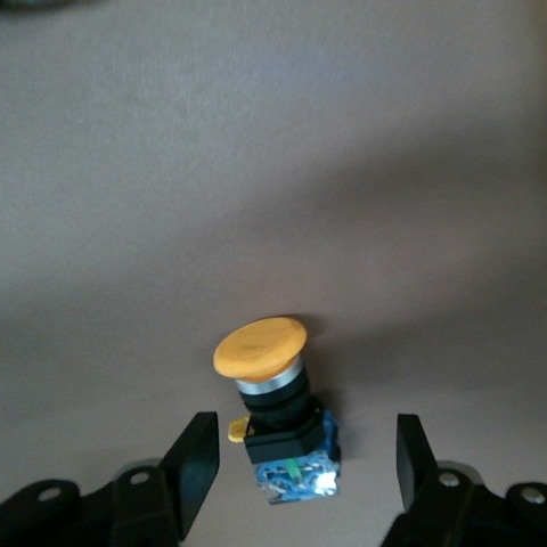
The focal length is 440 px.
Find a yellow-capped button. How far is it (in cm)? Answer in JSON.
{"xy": [258, 352], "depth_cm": 17.5}
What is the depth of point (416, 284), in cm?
19.0
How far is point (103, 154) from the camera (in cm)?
17.9
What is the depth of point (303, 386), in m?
0.182
